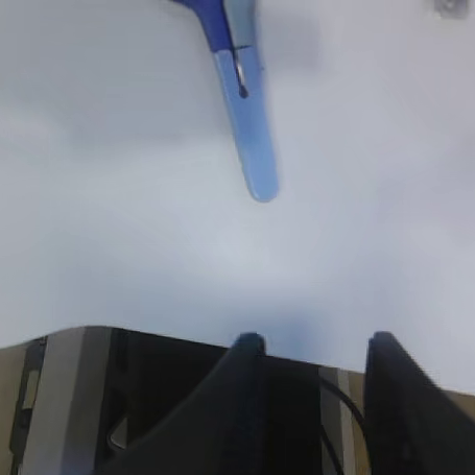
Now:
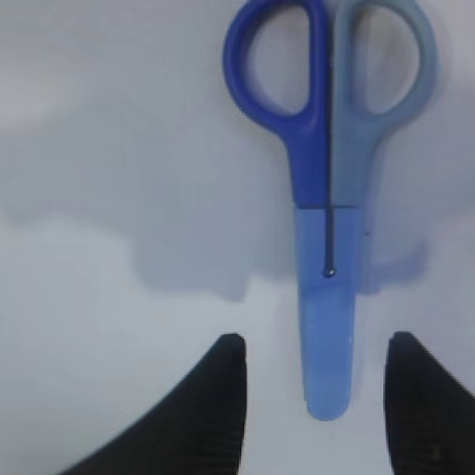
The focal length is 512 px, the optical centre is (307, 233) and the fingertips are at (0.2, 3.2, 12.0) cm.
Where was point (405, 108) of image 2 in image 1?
out of view
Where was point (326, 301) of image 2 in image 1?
[247, 114]
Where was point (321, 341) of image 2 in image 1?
[250, 143]
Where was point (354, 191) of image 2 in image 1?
[246, 36]
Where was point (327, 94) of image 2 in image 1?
out of view
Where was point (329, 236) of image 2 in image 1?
[238, 69]
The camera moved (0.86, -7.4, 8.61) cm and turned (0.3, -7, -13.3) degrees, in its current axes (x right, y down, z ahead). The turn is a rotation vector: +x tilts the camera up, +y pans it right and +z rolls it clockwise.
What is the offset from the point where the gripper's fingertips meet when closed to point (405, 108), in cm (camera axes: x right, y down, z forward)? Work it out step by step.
Same point in image 1: out of view, so can't triangulate
Depth by eye ~ 14.0 cm
Right of the camera = (x - centre x) * depth / focal length = (405 - 307) * 14.0 / 512 = 2.7 cm
Down from the camera = (y - centre y) * depth / focal length = (108 - 233) * 14.0 / 512 = -3.4 cm
From the fingertips = (right, down, depth) - fingertips = (2.7, -3.4, 14.0) - (0.2, 3.2, 12.0) = (2.5, -6.6, 2.0) cm
Between the fingers? no
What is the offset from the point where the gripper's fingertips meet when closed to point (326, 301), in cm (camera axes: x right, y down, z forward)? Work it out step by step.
Same point in image 1: (247, 114)
Lens distortion: small
Without the rotation = (247, 114) rotated by (-0.3, 7, 13.3) degrees = (338, 114)
Shift in y = 114 - 301 = -187 px
Pixels from centre = 114 - 233 = -119 px
Depth = (focal length * move down - pixels from centre * move ahead) / shift = (512 * (-7.4) - (-119) * 8.61) / (-187) = (-3788.8 - (-1024.59)) / (-187) = -2764.21 / (-187) = 14.8 cm
Right of the camera = (x - centre x) * depth / focal length = (326 - 307) * 14.8 / 512 = 0.5 cm
Down from the camera = (y - centre y) * depth / focal length = (301 - 233) * 14.8 / 512 = 2.0 cm
From the fingertips = (right, down, depth) - fingertips = (0.5, 2.0, 14.8) - (0.2, 3.2, 12.0) = (0.3, -1.2, 2.8) cm
Between the fingers? no
